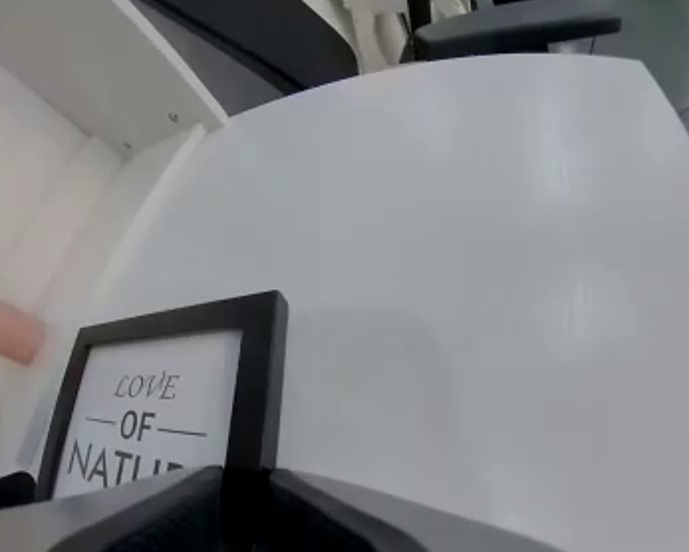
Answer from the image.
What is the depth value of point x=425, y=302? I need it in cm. approximately 11.5 cm
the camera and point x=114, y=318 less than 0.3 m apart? yes
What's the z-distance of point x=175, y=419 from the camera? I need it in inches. approximately 4.2 in
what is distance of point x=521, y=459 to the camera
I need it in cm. approximately 7.7 cm
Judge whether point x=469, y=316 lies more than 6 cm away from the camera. yes
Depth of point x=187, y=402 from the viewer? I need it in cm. approximately 11.0 cm
